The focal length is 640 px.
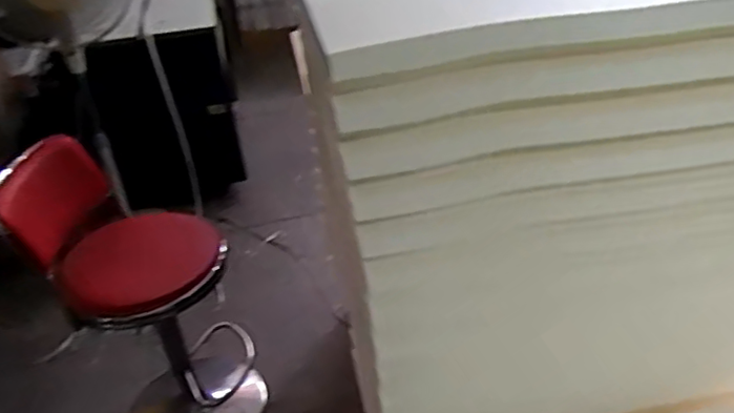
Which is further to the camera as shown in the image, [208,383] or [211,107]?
[211,107]

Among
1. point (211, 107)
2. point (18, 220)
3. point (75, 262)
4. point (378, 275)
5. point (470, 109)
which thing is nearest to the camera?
point (470, 109)

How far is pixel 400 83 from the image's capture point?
39.4cm

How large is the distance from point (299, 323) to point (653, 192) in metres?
1.683

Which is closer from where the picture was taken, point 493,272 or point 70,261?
point 493,272

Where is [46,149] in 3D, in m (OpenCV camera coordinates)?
(-0.738, -0.130, 1.543)

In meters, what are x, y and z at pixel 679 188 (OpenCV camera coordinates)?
(0.235, -0.013, 0.472)

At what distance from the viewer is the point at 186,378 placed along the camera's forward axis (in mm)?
1605

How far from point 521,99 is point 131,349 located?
1759 mm

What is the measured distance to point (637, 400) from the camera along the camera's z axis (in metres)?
0.567

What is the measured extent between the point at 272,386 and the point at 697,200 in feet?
5.140

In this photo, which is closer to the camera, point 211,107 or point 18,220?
point 18,220

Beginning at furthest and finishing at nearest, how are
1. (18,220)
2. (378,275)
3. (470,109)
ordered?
(18,220) → (378,275) → (470,109)

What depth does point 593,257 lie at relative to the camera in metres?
0.486

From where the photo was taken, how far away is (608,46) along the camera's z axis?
1.341 feet

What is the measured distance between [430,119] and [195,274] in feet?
3.572

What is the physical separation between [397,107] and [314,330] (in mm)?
1641

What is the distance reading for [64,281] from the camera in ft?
4.685

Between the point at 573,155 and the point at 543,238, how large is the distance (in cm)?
6.6

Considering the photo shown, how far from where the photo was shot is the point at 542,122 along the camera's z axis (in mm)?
429

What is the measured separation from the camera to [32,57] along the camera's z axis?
2.293 m

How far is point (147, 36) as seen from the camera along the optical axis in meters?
2.143

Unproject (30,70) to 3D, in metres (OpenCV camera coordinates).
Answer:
(-1.169, -0.470, 2.344)
